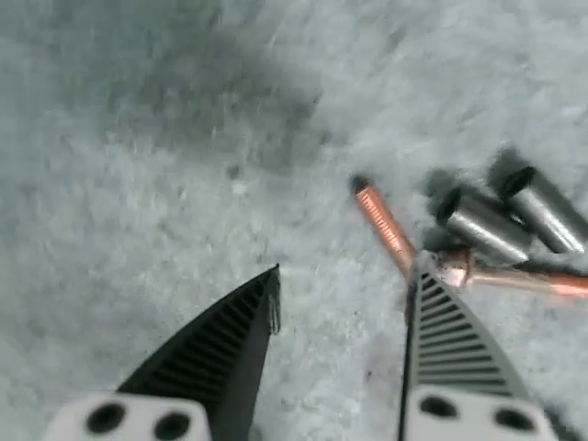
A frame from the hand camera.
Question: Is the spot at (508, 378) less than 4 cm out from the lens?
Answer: No

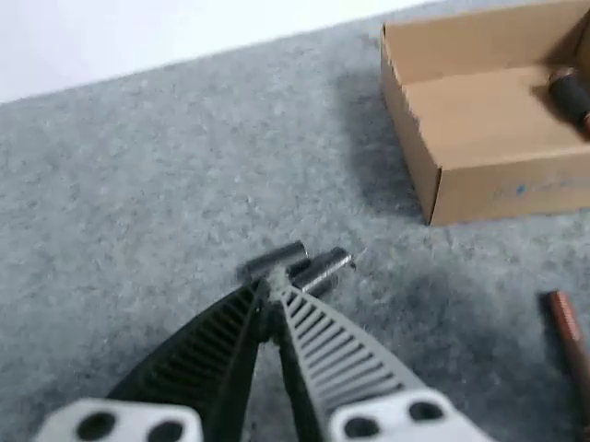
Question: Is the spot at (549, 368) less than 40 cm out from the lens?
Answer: Yes

